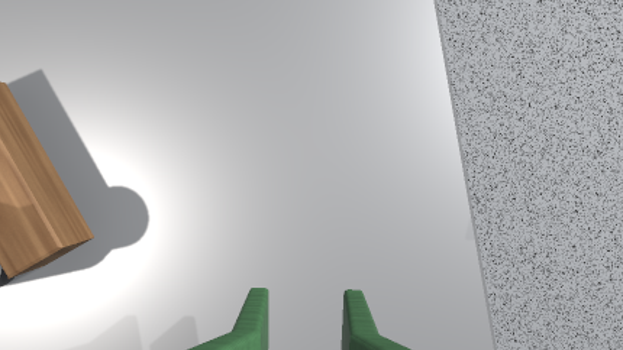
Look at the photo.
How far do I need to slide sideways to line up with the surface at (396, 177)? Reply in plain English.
Looks like 4.4 centimetres right.
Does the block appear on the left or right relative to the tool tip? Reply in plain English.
Left!
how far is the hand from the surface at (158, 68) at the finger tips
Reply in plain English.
16.1 centimetres, roughly.
